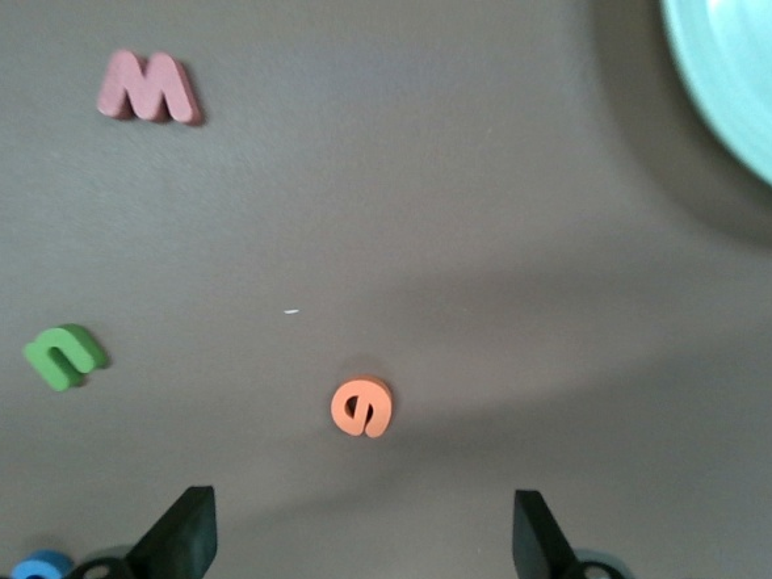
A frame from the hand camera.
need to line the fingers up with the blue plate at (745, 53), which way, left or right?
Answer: Right.
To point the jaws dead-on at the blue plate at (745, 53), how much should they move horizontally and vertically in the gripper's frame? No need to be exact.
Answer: 14 centimetres right, then 15 centimetres up.
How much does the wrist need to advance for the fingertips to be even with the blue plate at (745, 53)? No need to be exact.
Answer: 4 centimetres.
